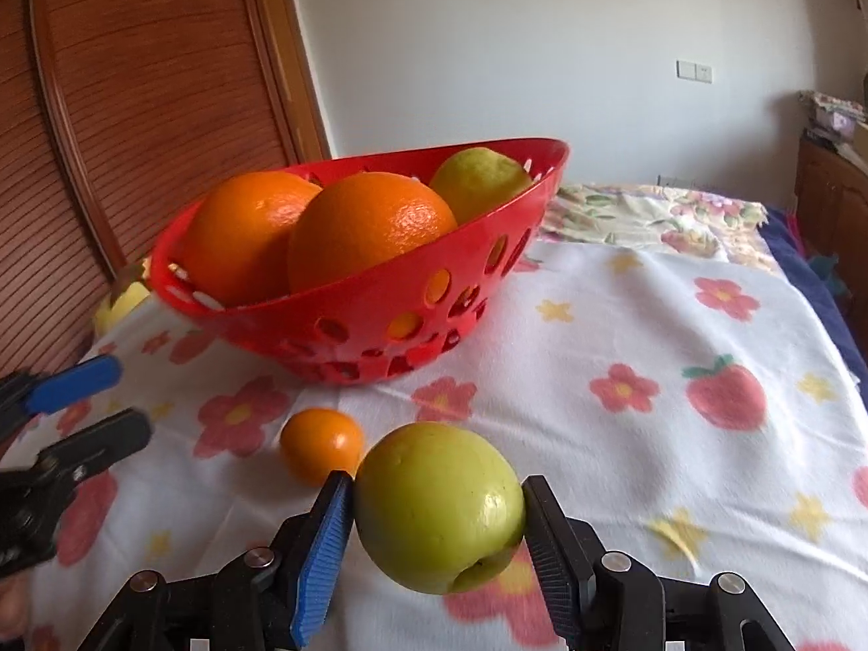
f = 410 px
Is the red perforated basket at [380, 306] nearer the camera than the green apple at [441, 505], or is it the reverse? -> Pretty sure it's the green apple.
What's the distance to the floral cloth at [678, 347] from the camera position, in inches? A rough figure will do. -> Close to 8 inches.
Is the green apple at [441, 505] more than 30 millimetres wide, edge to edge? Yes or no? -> Yes.
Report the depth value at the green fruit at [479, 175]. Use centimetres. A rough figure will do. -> Maybe 18 centimetres.
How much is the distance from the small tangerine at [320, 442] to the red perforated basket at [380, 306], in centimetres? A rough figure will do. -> My estimate is 6 centimetres.
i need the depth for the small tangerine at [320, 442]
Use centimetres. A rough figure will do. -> 16 centimetres.
